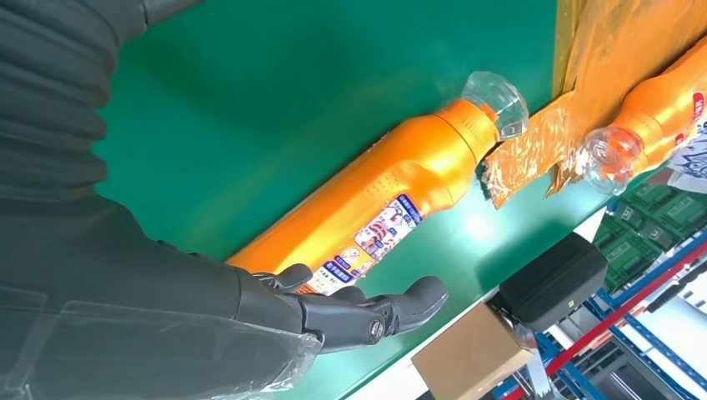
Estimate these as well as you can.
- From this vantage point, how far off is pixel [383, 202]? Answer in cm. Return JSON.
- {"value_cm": 26.5}
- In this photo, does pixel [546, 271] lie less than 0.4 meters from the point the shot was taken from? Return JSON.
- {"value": false}
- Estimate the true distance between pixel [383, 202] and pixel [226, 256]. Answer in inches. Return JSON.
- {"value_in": 5.5}
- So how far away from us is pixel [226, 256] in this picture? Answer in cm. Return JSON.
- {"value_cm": 30.1}
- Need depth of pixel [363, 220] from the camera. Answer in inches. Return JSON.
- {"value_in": 10.4}
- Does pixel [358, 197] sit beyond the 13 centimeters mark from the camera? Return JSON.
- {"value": true}
